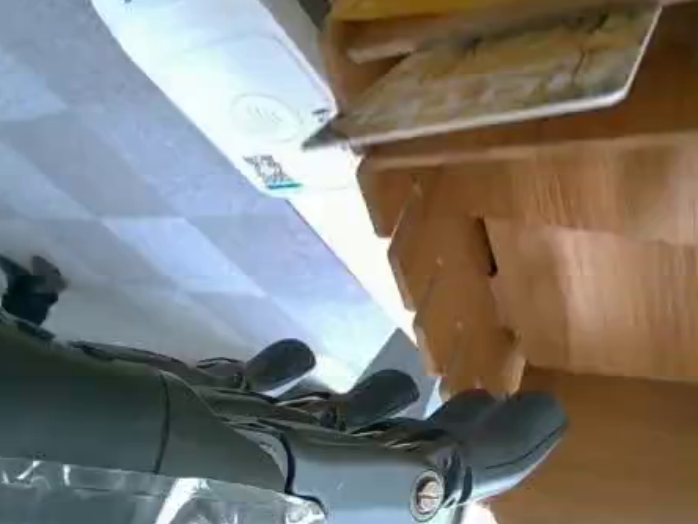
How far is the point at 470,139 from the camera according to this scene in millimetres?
162

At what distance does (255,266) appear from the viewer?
2.422 m

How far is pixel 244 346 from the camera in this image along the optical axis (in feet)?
10.706

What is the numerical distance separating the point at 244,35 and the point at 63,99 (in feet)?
6.251

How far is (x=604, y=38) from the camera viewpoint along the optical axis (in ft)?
0.374

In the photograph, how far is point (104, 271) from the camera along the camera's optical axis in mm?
3062

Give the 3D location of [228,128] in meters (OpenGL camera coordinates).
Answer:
(-0.050, 0.056, -0.285)

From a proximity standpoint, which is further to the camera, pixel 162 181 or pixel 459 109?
pixel 162 181

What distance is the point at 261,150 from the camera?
0.290 meters

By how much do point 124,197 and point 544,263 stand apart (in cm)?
227.2

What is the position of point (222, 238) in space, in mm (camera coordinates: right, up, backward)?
(-423, 82, -2320)

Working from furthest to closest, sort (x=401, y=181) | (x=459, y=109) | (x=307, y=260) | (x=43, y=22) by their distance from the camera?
(x=307, y=260), (x=43, y=22), (x=401, y=181), (x=459, y=109)

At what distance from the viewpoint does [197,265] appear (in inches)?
102.29

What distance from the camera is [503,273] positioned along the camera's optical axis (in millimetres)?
236

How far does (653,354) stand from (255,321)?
9.005 feet

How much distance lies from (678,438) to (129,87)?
175.7 centimetres

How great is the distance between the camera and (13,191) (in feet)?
8.680

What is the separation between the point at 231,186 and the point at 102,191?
611 mm

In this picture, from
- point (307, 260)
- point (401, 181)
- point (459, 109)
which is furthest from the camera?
point (307, 260)

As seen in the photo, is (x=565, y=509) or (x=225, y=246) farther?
(x=225, y=246)

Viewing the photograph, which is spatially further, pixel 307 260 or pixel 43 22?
pixel 307 260

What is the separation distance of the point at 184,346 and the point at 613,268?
141.29 inches

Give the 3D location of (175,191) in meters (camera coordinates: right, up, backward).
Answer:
(-0.540, 0.223, -2.150)
